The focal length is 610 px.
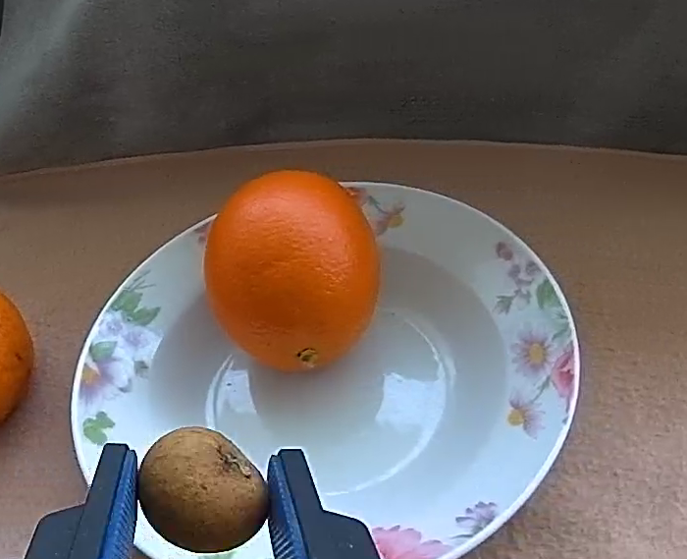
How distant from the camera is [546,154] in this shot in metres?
0.301

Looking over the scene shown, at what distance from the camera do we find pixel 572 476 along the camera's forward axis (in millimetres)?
192

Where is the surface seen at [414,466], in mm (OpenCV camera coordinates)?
(26, 61, 195)

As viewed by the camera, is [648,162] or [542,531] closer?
[542,531]

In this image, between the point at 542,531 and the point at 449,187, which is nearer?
the point at 542,531

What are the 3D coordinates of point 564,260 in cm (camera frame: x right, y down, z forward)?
(10.0, -0.9, 25.9)

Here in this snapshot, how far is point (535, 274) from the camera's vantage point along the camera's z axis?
0.221 meters

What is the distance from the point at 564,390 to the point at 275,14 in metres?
0.202

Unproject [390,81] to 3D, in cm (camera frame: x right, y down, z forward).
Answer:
(2.6, -9.8, 29.0)

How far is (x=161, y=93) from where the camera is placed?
0.965 ft

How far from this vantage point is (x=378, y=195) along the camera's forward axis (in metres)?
0.265

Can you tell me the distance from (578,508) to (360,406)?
88 millimetres

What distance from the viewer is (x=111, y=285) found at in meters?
0.283

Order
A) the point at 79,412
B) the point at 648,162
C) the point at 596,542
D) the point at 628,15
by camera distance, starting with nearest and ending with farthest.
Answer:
the point at 596,542 → the point at 79,412 → the point at 628,15 → the point at 648,162

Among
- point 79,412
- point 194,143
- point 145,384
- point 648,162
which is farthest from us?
point 194,143

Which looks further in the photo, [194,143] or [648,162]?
[194,143]

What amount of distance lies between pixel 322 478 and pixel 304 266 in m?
0.072

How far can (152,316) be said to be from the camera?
0.779 ft

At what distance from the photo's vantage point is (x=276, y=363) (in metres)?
0.213

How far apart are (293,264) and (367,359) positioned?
0.056 metres

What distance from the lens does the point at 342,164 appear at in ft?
1.021

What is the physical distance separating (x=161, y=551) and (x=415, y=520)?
0.075m

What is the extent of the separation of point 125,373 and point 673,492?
209mm
